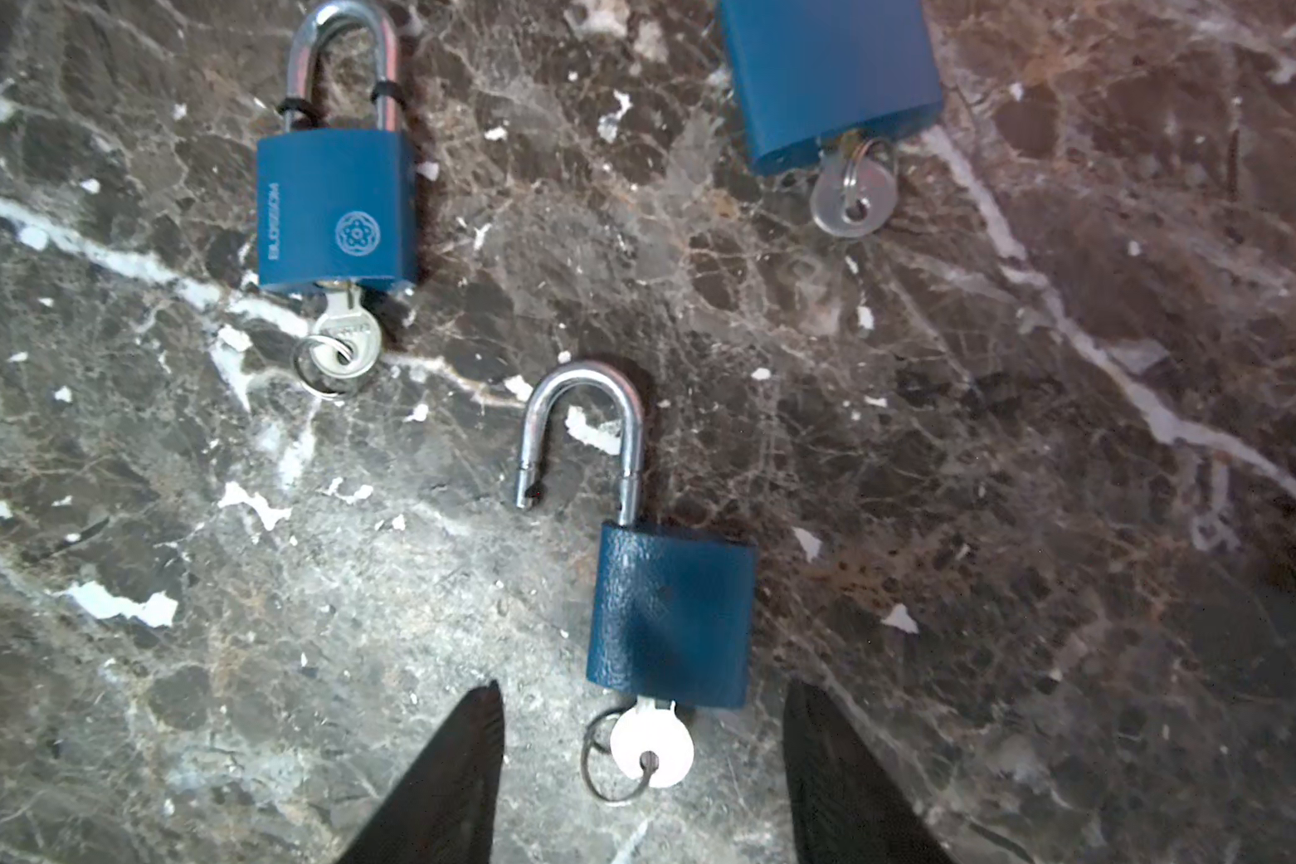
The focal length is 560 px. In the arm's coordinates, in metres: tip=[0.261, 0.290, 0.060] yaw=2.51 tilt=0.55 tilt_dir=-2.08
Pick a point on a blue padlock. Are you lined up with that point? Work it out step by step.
Blue padlock: pixel (669, 615)
Going straight down, the gripper lands at: (642, 648)
Gap right in the picture ≈ 0.006 m
Gap up in the picture ≈ 0.007 m
Picture right, in the arm's axes = (cos(yaw), sin(yaw)) = (cos(2.51), sin(2.51)) = (-0.807, 0.590)
Picture up, in the arm's axes = (-sin(yaw), cos(yaw)) = (-0.590, -0.807)
Move = gap right * picture right + gap up * picture up = 0.006 * (-0.807, 0.590) + 0.007 * (-0.590, -0.807) = (-0.009, -0.002) m
New position = tip + move = (0.261, 0.290) + (-0.009, -0.002) = (0.252, 0.288) m
Length of the move = sqrt((-0.009)^2 + (-0.002)^2) = 0.009 m
Lined up (within 0.02 m)? 0.009 < 0.02, so yes
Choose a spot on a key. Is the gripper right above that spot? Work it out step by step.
Key: pixel (650, 749)
Going straight down, the gripper lands at: (642, 648)
Gap right in the picture ≈ 0.001 m
Gap up in the picture ≈ -0.025 m
Picture right, in the arm's axes = (cos(yaw), sin(yaw)) = (cos(2.51), sin(2.51)) = (-0.807, 0.590)
Picture up, in the arm's axes = (-sin(yaw), cos(yaw)) = (-0.590, -0.807)
Move = gap right * picture right + gap up * picture up = 0.001 * (-0.807, 0.590) + (-0.025) * (-0.590, -0.807) = (0.014, 0.021) m
New position = tip + move = (0.261, 0.290) + (0.014, 0.021) = (0.275, 0.311) m
Length of the move = sqrt(0.014^2 + 0.021^2) = 0.025 m
Lined up (within 0.02 m)? 0.025 >= 0.02, so no
